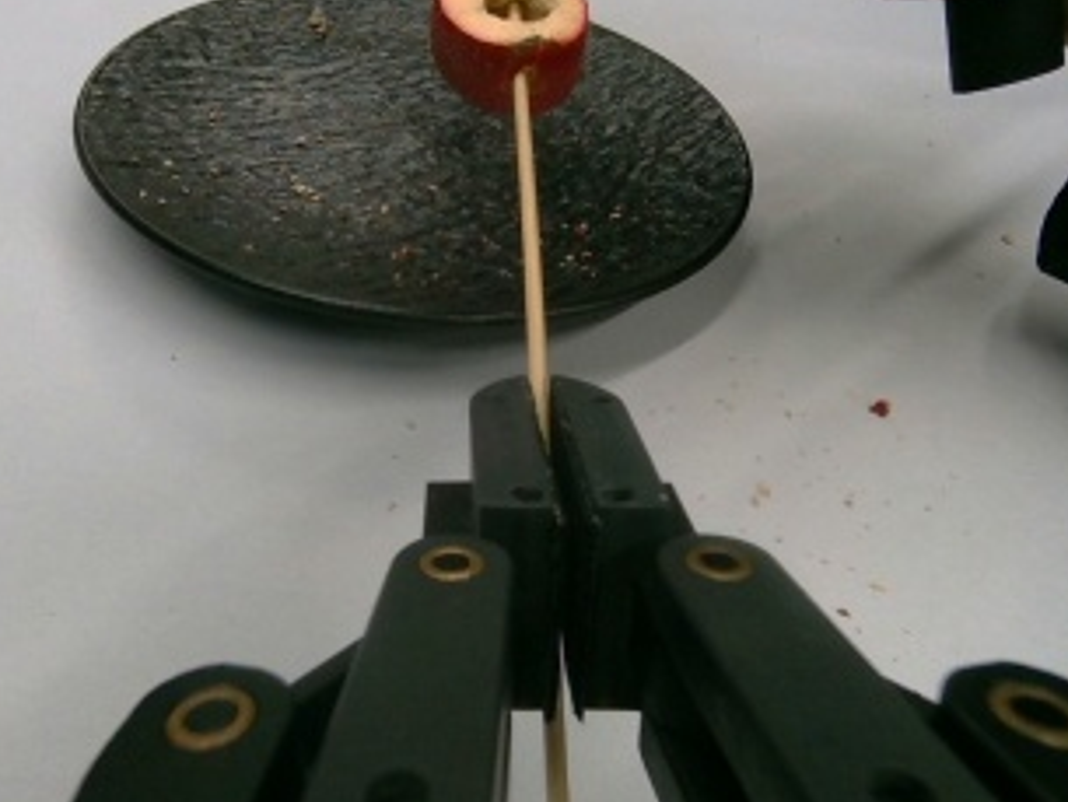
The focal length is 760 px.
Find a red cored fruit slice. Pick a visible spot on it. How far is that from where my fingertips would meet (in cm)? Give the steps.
Where the fingertips would meet: at (527, 450), depth ≈ 11.4 cm
Red cored fruit slice: at (509, 22), depth ≈ 16.2 cm
Ahead = object depth − fingertip depth = 16.2 − 11.4 = 4.8 cm
Right of the fingertips ≈ 0.0 cm
Down from the fingertips ≈ -8.8 cm
Distance = √(ahead² + right² + down²) = √(4.8² + 0.0² + (-8.8)²) = 10.0 cm
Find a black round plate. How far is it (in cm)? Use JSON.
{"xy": [285, 145], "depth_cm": 24.0}
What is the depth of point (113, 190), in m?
0.191
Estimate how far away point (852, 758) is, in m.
0.048
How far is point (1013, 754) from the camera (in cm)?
5.2
